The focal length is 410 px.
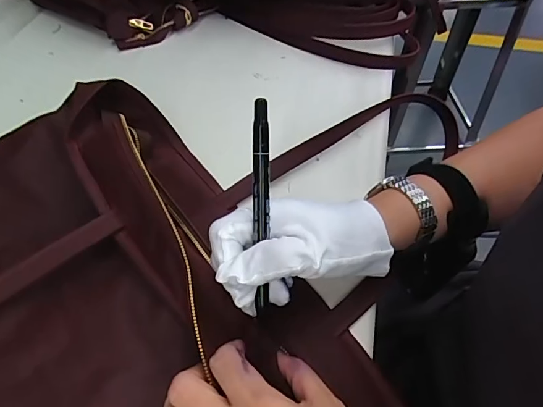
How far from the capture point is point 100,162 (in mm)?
298

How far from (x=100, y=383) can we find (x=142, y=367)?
2.5 centimetres

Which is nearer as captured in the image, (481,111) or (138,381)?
(138,381)

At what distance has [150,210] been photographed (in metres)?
0.276

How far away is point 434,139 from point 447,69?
296mm

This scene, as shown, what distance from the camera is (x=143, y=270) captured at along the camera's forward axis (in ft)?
0.906

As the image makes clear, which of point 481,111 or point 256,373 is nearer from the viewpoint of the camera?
point 256,373

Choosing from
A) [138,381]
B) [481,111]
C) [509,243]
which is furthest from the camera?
[481,111]

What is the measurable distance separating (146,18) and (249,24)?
130mm

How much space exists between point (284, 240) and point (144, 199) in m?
0.104

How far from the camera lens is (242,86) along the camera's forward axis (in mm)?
465

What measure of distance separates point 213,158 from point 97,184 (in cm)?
21.4

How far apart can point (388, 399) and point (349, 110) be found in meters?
0.324

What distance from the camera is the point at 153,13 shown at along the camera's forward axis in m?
0.523

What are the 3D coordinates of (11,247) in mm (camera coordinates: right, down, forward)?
(-194, 33, 298)

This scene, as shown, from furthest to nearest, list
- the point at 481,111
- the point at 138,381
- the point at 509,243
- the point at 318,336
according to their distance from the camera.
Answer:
the point at 481,111 > the point at 318,336 > the point at 138,381 > the point at 509,243

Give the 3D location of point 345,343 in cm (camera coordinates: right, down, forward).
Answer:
(4.9, 9.4, 27.3)

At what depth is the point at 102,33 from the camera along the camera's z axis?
51.3 centimetres

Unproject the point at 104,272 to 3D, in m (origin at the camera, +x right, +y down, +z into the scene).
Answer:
(-0.115, 0.048, 0.275)

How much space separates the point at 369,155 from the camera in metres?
0.396

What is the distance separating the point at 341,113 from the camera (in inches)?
18.98

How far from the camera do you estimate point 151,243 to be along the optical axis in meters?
0.276

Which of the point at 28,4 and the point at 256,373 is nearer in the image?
the point at 256,373
